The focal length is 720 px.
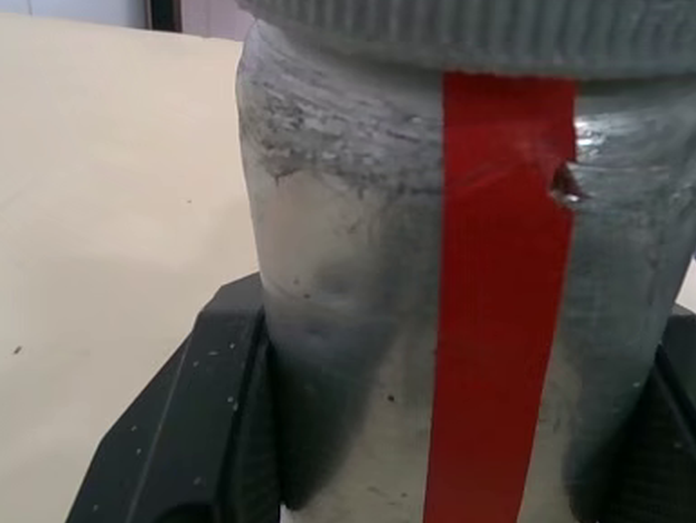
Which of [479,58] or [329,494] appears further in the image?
[329,494]

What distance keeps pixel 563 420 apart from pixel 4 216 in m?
0.400

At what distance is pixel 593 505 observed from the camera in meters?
0.078

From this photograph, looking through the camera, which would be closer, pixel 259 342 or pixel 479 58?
pixel 479 58

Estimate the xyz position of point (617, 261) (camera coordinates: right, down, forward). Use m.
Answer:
(0.022, 0.000, 0.058)

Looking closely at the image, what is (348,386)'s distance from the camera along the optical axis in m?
0.067

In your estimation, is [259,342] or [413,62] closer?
[413,62]

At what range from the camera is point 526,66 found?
0.172 feet

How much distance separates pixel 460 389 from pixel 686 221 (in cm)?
2.4

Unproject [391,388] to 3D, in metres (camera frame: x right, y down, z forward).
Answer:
(0.004, 0.011, 0.064)

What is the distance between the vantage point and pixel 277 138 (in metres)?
0.061

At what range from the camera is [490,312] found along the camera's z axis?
0.059 metres

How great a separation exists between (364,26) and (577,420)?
40 mm

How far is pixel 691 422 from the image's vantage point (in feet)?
0.207

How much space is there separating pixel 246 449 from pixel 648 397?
0.039 metres

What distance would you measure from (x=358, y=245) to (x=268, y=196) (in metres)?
0.010

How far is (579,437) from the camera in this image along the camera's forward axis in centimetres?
6.8

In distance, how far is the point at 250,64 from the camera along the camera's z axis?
0.063 m

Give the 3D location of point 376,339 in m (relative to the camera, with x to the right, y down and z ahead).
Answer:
(0.003, 0.007, 0.063)

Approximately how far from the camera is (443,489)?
0.069m
